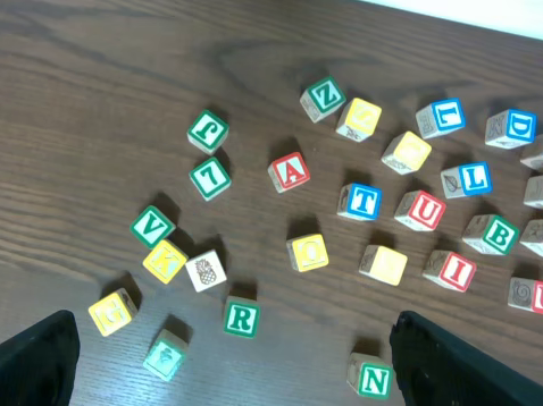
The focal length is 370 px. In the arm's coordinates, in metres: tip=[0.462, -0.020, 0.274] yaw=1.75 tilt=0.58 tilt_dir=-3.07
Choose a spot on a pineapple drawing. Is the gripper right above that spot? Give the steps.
Pineapple drawing: pixel (208, 276)
Spot straight below the gripper: (210, 269)
Offset right in the picture ≈ -0.002 m
Offset up in the picture ≈ -0.006 m
Picture right, in the arm's axes = (cos(yaw), sin(yaw)) = (cos(1.75), sin(1.75)) = (-0.178, 0.984)
Picture up, in the arm's axes = (-sin(yaw), cos(yaw)) = (-0.984, -0.178)
Move = offset right · picture right + offset up · picture up = -0.002 · (-0.178, 0.984) + (-0.006) · (-0.984, -0.178) = (0.006, -0.001) m
New position = tip + move = (0.462, -0.020) + (0.006, -0.001) = (0.468, -0.021) m
Length of the move = √(0.006² + (-0.001)²) = 0.006 m
Lined up (within 0.02 m)? 0.006 < 0.02, so yes
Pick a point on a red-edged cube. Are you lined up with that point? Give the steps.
Red-edged cube: pixel (289, 171)
Spot straight below the gripper: (210, 269)
Offset right in the picture ≈ 0.073 m
Offset up in the picture ≈ 0.094 m
Picture right, in the arm's axes = (cos(yaw), sin(yaw)) = (cos(1.75), sin(1.75)) = (-0.178, 0.984)
Picture up, in the arm's axes = (-sin(yaw), cos(yaw)) = (-0.984, -0.178)
Move = offset right · picture right + offset up · picture up = 0.073 · (-0.178, 0.984) + 0.094 · (-0.984, -0.178) = (-0.105, 0.055) m
New position = tip + move = (0.462, -0.020) + (-0.105, 0.055) = (0.357, 0.035) m
Length of the move = √((-0.105)² + 0.055²) = 0.119 m
Lined up (within 0.02 m)? 0.119 ≥ 0.02, so no
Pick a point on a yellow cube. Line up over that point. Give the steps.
Yellow cube: pixel (165, 260)
Spot straight below the gripper: (210, 269)
Offset right in the picture ≈ -0.042 m
Offset up in the picture ≈ 0.009 m
Picture right, in the arm's axes = (cos(yaw), sin(yaw)) = (cos(1.75), sin(1.75)) = (-0.178, 0.984)
Picture up, in the arm's axes = (-sin(yaw), cos(yaw)) = (-0.984, -0.178)
Move = offset right · picture right + offset up · picture up = -0.042 · (-0.178, 0.984) + 0.009 · (-0.984, -0.178) = (-0.001, -0.043) m
New position = tip + move = (0.462, -0.020) + (-0.001, -0.043) = (0.461, -0.063) m
Length of the move = √((-0.001)² + (-0.043)²) = 0.043 m
Lined up already (within 0.02 m)? 0.043 ≥ 0.02, so no
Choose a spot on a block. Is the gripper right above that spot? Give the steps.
Block: pixel (491, 235)
Spot straight below the gripper: (210, 269)
Offset right in the picture ≈ 0.274 m
Offset up in the picture ≈ 0.035 m
Picture right, in the arm's axes = (cos(yaw), sin(yaw)) = (cos(1.75), sin(1.75)) = (-0.178, 0.984)
Picture up, in the arm's axes = (-sin(yaw), cos(yaw)) = (-0.984, -0.178)
Move = offset right · picture right + offset up · picture up = 0.274 · (-0.178, 0.984) + 0.035 · (-0.984, -0.178) = (-0.083, 0.263) m
New position = tip + move = (0.462, -0.020) + (-0.083, 0.263) = (0.379, 0.243) m
Length of the move = √((-0.083)² + 0.263²) = 0.276 m
Lined up (within 0.02 m)? 0.276 ≥ 0.02, so no
